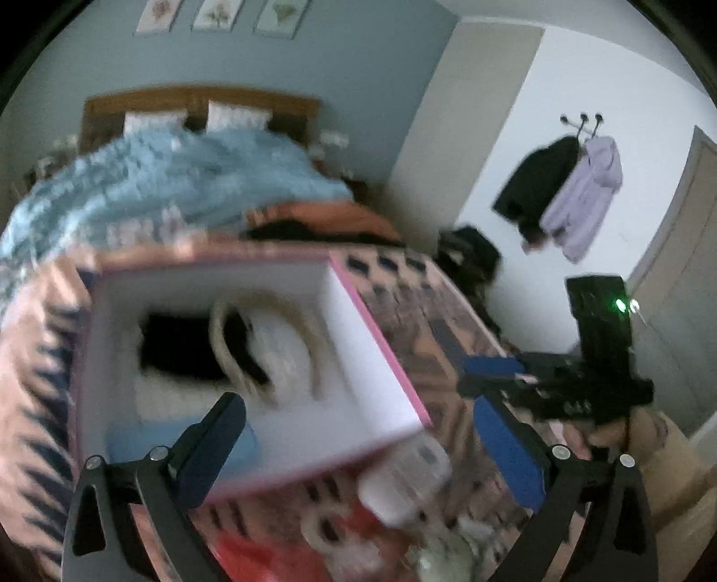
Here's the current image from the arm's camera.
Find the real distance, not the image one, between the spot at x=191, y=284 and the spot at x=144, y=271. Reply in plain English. The distance of the spot at x=191, y=284 from the spot at x=144, y=271 is about 2.4 inches.
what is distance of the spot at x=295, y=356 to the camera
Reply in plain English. Relative to the camera, the spot at x=295, y=356 sits at a depth of 13.3 inches.
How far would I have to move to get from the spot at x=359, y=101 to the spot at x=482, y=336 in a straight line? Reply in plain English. The 3D distance between the spot at x=359, y=101 and the spot at x=482, y=336 comes to 73.5 inches.
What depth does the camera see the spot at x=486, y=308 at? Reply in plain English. The picture puts the spot at x=486, y=308 at a depth of 61.2 inches.
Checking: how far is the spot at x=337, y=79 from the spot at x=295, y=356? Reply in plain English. The distance separating the spot at x=337, y=79 and the spot at x=295, y=356 is roughly 74.1 inches.
